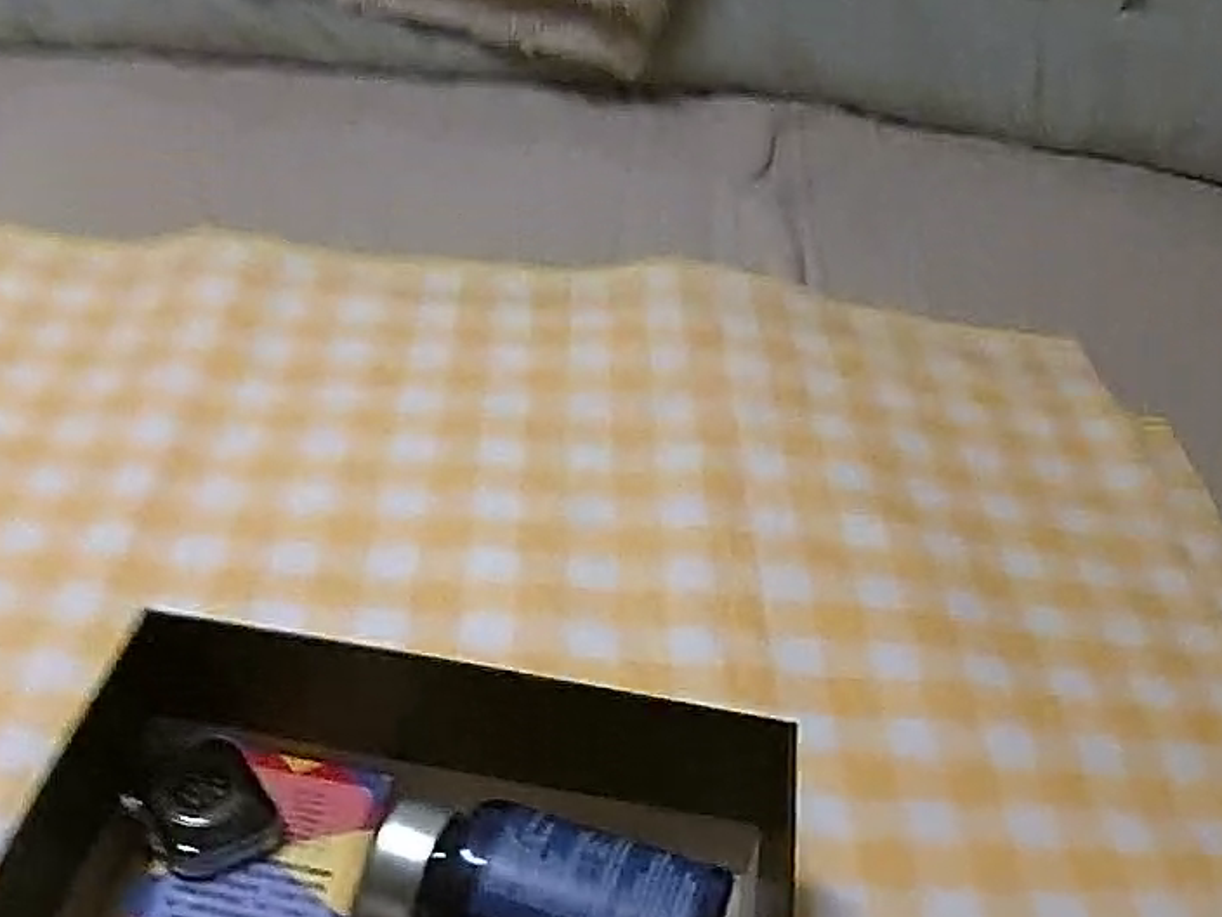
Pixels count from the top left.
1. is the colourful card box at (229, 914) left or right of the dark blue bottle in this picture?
Left.
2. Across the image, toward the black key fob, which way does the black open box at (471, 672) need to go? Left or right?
Left.
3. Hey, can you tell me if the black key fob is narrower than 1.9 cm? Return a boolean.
False
